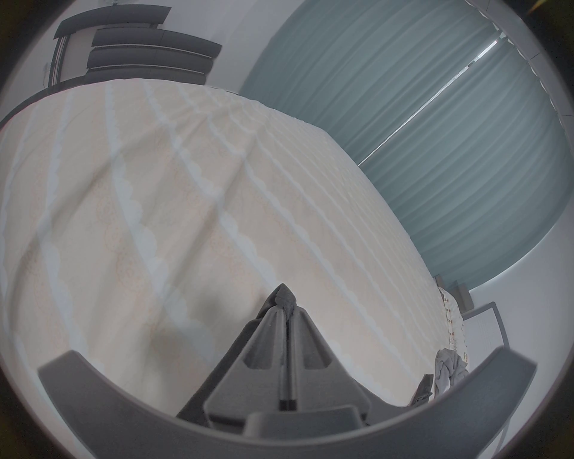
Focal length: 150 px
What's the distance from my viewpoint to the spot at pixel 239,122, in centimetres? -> Approximately 26.9 cm
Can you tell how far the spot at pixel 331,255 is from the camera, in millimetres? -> Approximately 213 mm
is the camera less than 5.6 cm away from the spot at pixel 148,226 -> No
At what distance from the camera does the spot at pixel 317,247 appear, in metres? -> Approximately 0.203 m
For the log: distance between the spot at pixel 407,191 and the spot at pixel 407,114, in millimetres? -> Approximately 615 mm
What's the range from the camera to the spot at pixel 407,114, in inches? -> Approximately 32.0 in
